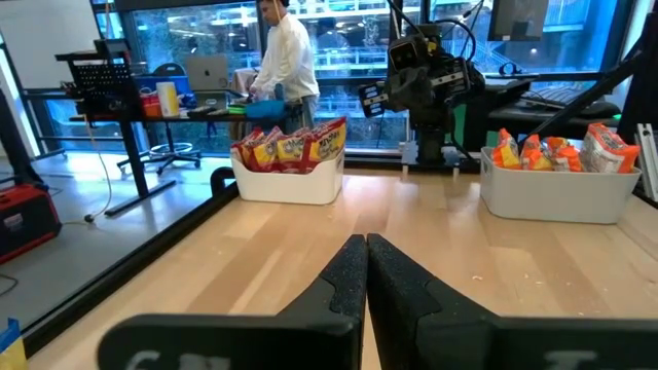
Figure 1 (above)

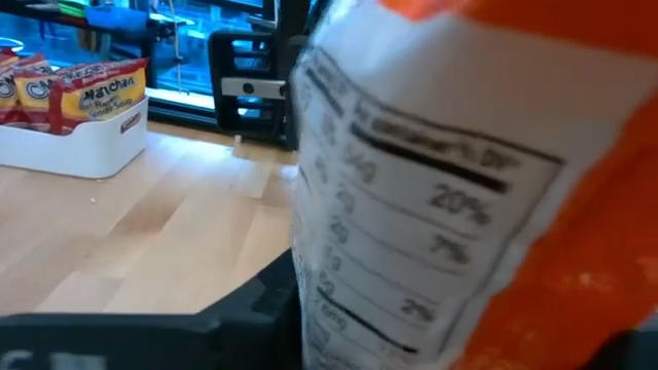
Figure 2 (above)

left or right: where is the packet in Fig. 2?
left
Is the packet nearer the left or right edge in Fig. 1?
right
